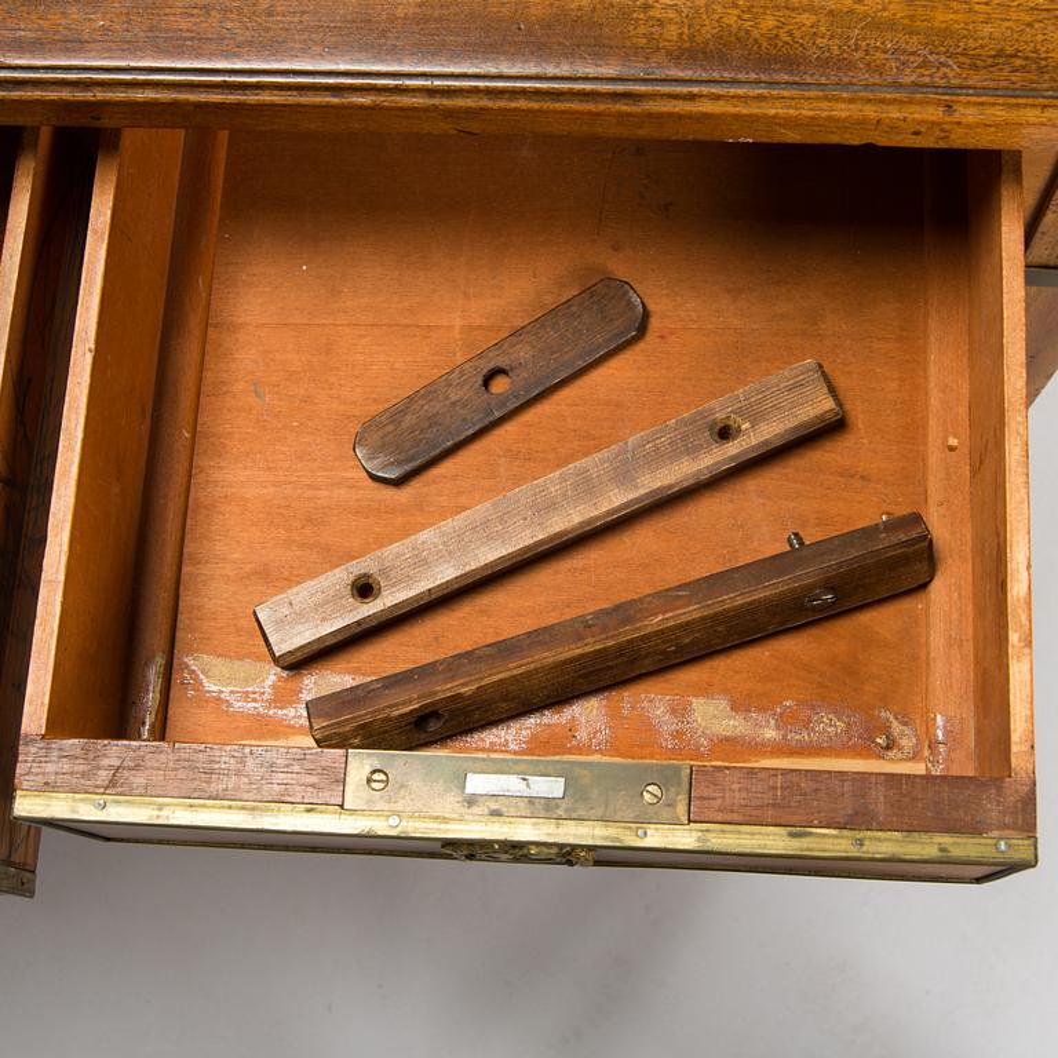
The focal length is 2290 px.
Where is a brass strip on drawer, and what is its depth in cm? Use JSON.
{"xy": [517, 785], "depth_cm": 64.3}
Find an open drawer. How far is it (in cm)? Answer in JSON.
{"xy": [422, 289], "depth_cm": 76.2}
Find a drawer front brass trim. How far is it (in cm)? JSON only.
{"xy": [525, 832], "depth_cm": 64.0}
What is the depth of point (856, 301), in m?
0.750
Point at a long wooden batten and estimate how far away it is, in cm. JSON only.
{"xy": [627, 641], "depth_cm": 69.5}
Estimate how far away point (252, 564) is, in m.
0.740
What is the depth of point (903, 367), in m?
0.741
